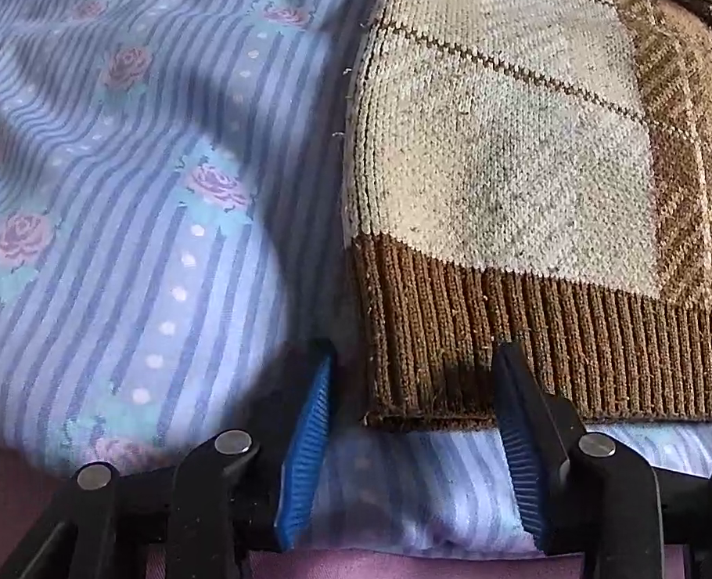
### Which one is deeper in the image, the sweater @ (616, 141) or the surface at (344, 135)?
The sweater @ (616, 141) lies farther out.

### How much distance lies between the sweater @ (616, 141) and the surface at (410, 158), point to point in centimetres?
Around 9.3 cm, point to point.

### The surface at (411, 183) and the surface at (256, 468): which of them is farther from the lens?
The surface at (411, 183) is further.

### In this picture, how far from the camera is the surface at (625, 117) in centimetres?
Roughly 16.8 cm from the viewpoint.

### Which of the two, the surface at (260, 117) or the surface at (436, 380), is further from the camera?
The surface at (260, 117) is the farther one.

